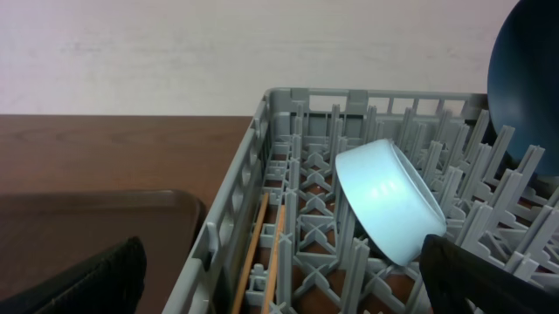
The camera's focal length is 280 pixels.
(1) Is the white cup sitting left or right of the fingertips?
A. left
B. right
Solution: B. right
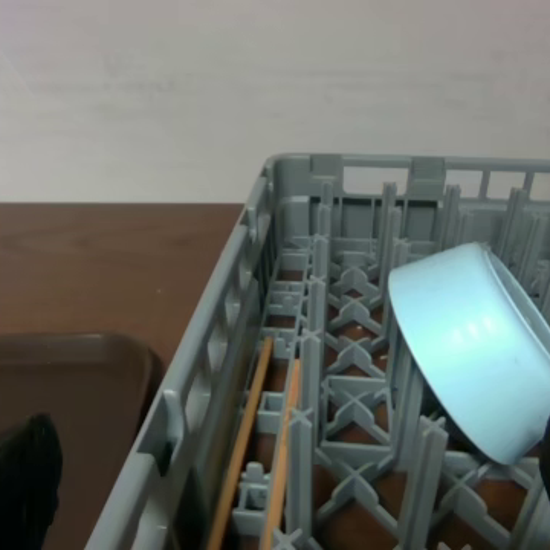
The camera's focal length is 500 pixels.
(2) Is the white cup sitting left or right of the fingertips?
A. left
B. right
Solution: B. right
